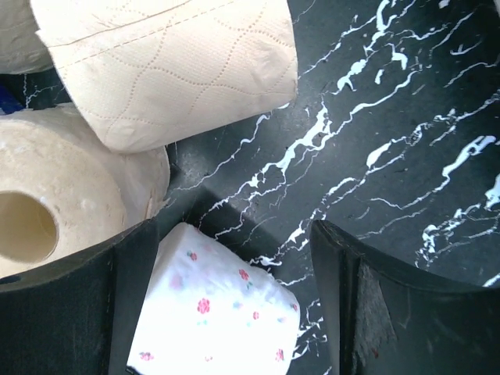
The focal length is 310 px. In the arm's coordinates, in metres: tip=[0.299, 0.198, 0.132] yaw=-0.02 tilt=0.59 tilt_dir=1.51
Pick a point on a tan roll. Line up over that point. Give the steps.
Tan roll: pixel (157, 73)
Where the gripper would land: (234, 169)
Gap right in the picture: about -0.033 m
Gap up in the picture: about 0.069 m
Picture right, in the arm's axes = (cos(yaw), sin(yaw)) = (cos(-0.02), sin(-0.02)) = (1.000, -0.020)
Picture up, in the arm's axes = (-sin(yaw), cos(yaw)) = (0.020, 1.000)
Move = gap right * picture right + gap up * picture up = -0.033 * (1.000, -0.020) + 0.069 * (0.020, 1.000) = (-0.032, 0.070) m
New position = tip + move = (0.299, 0.198) + (-0.032, 0.070) = (0.267, 0.268) m
Distance to move = sqrt((-0.032)^2 + 0.070^2) = 0.077 m
Lined up before moving (within 0.02 m)? 0.077 >= 0.02, so no
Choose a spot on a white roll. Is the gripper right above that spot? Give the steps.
White roll: pixel (217, 316)
Where the gripper would land: (234, 169)
Gap right in the picture: about -0.011 m
Gap up in the picture: about -0.079 m
Picture right, in the arm's axes = (cos(yaw), sin(yaw)) = (cos(-0.02), sin(-0.02)) = (1.000, -0.020)
Picture up, in the arm's axes = (-sin(yaw), cos(yaw)) = (0.020, 1.000)
Move = gap right * picture right + gap up * picture up = -0.011 * (1.000, -0.020) + (-0.079) * (0.020, 1.000) = (-0.013, -0.079) m
New position = tip + move = (0.299, 0.198) + (-0.013, -0.079) = (0.286, 0.119) m
Distance to move = sqrt((-0.013)^2 + (-0.079)^2) = 0.080 m
Lined up (within 0.02 m)? 0.080 >= 0.02, so no
